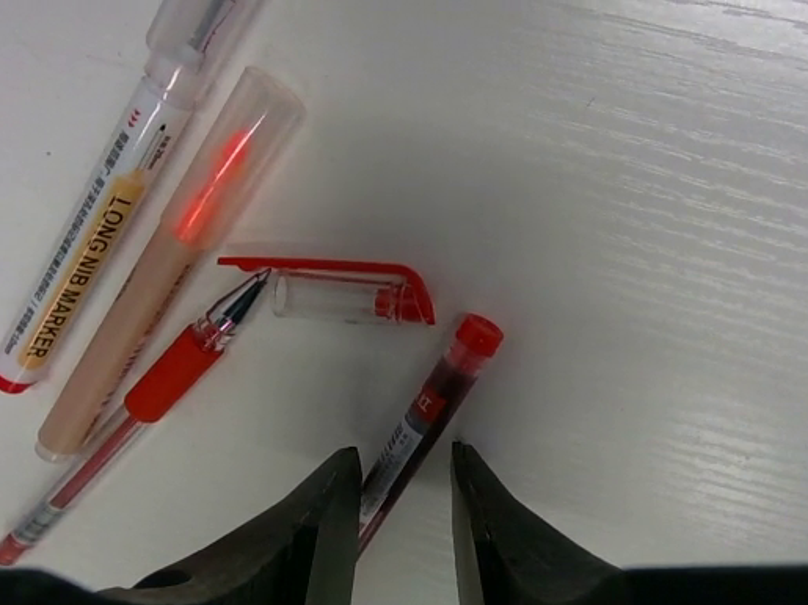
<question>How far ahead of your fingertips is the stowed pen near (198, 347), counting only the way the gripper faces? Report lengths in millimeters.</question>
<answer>around 20 millimeters</answer>
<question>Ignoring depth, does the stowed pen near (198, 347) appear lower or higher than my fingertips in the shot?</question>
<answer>higher</answer>
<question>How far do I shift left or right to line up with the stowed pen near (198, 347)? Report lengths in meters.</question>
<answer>left by 0.049 meters</answer>
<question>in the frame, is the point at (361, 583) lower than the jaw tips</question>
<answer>yes</answer>
